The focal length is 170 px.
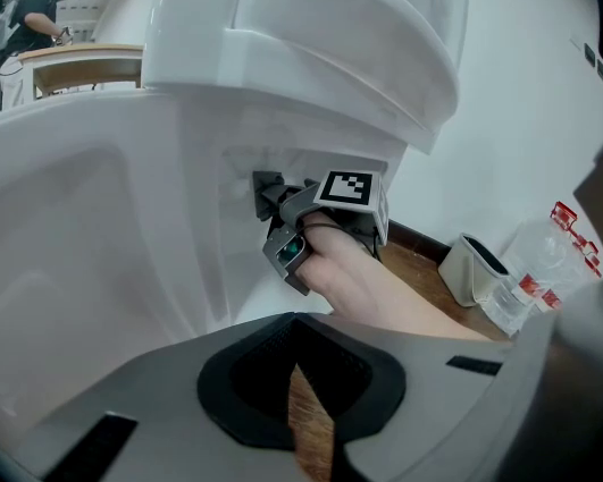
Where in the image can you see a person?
(44,13)

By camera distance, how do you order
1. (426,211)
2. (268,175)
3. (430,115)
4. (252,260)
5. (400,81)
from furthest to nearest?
(426,211), (252,260), (268,175), (430,115), (400,81)

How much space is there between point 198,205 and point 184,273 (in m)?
0.05

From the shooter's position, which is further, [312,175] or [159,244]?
[312,175]

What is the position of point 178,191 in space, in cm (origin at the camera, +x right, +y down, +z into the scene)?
(-6.5, -2.6, 7.7)

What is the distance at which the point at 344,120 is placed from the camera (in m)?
0.12

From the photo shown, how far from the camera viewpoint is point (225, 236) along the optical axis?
13.22 inches

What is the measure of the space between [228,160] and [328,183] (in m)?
0.18

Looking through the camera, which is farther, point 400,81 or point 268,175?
point 268,175

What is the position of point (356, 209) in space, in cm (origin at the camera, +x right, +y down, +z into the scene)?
(5.3, -3.0, 16.0)

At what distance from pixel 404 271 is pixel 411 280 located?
44 millimetres

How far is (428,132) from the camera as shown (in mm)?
143

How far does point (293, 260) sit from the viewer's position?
0.19 metres

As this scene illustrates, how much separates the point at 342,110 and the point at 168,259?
5.26 inches

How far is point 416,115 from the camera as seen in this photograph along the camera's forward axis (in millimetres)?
108

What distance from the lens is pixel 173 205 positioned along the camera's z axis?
0.255ft

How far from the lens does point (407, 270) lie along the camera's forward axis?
619mm

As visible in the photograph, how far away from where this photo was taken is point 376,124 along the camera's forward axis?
0.10 m
